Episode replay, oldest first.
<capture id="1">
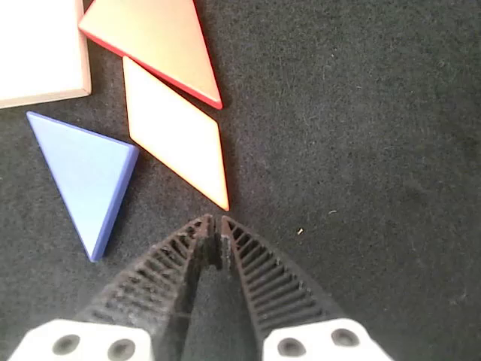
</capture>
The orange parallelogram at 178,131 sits 13.1 cm from the camera.
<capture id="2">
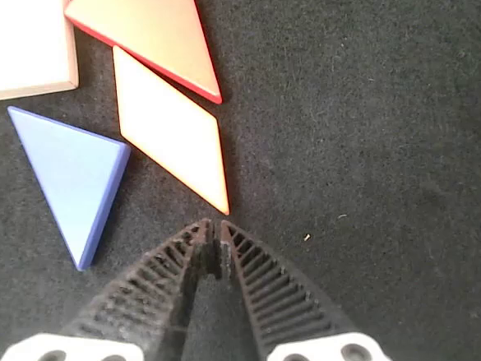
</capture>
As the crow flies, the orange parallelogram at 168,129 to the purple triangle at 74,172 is 3.6 cm.
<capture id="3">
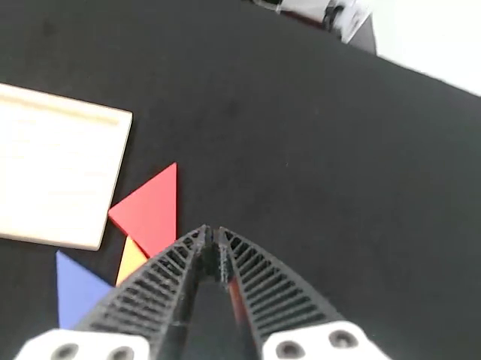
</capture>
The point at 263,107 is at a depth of 32.8 cm.
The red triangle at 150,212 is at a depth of 25.2 cm.
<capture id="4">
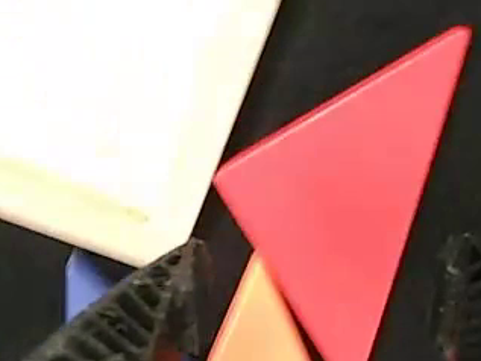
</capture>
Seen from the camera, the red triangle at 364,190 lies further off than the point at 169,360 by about 5.8 cm.
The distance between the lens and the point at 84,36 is 16.0 cm.
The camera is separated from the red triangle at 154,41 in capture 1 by 14.1 cm.
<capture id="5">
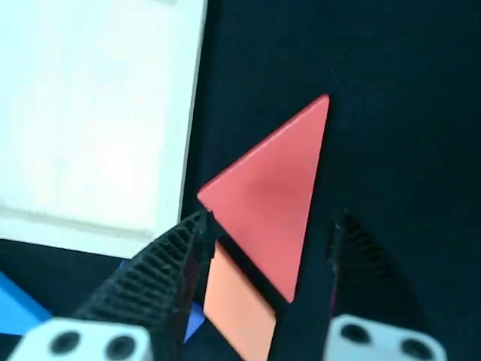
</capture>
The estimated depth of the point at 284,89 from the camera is 14.1 cm.
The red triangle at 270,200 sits 14.8 cm from the camera.
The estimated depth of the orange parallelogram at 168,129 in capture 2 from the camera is 13.1 cm.
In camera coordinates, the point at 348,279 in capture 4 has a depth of 17.3 cm.
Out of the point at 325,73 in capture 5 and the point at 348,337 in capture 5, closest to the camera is the point at 348,337 in capture 5.
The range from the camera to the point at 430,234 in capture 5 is 15.7 cm.
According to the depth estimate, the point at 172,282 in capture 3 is 9.5 cm from the camera.
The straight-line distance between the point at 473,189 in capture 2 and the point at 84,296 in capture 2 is 14.5 cm.
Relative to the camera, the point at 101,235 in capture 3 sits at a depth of 23.6 cm.
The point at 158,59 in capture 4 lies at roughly 16.0 cm from the camera.
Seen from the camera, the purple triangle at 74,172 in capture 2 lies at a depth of 13.2 cm.
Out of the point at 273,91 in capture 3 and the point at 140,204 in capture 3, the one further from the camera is the point at 273,91 in capture 3.
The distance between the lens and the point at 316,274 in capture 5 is 16.4 cm.
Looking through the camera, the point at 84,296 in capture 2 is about 13.6 cm away.
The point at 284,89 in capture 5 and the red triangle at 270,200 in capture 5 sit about 4.7 cm from each other.
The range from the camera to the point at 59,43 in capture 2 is 13.9 cm.
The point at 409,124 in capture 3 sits 37.8 cm from the camera.
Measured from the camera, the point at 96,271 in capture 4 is 17.0 cm away.
